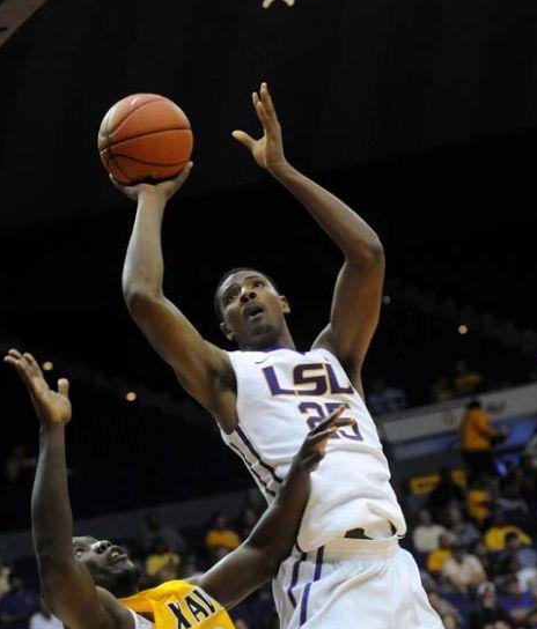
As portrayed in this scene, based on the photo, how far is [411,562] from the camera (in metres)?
4.57

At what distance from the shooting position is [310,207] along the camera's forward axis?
487 centimetres

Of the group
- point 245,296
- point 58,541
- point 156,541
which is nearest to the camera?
point 58,541

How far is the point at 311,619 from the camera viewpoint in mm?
4382

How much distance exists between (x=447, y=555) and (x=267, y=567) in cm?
914

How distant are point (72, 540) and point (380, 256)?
4.59 ft

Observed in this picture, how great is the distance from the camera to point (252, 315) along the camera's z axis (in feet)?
15.8

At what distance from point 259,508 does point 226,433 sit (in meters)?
10.9

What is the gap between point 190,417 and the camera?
19391mm

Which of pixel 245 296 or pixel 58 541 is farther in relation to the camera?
pixel 245 296

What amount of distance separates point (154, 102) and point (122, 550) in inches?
52.1

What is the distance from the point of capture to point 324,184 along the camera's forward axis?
16.9m

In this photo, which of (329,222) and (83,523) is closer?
(329,222)

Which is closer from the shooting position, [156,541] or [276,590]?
[276,590]

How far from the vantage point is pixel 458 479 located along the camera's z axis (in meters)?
16.7

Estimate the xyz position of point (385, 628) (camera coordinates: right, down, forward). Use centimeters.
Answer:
(32, 85, 433)

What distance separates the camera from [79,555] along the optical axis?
445 centimetres

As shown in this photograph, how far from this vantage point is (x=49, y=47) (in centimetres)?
1448

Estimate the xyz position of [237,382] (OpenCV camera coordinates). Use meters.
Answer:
(-0.09, 0.20, 4.64)

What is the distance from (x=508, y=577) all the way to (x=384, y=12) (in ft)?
19.1

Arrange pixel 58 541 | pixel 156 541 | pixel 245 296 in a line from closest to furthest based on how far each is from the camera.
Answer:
pixel 58 541
pixel 245 296
pixel 156 541

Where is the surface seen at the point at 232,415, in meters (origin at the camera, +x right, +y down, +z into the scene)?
(-0.11, 0.29, 4.63)

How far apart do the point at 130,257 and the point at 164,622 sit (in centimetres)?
101
